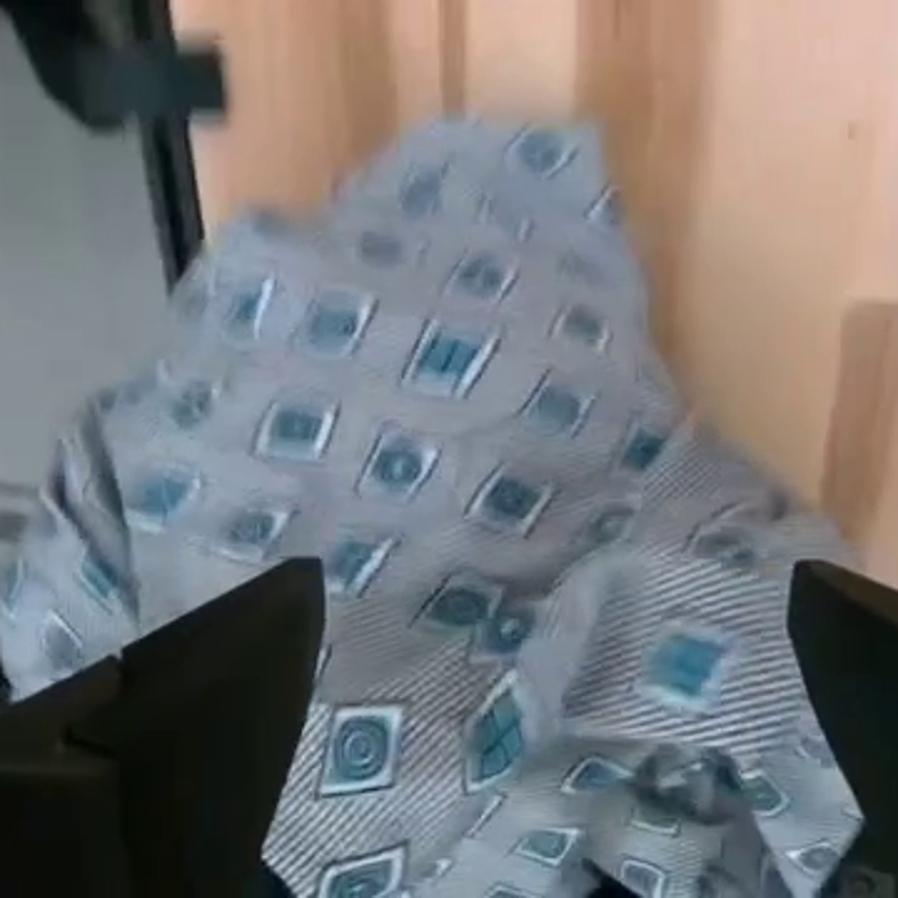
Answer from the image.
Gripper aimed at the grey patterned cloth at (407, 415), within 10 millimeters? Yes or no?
no

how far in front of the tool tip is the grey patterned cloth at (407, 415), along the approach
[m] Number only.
0.086

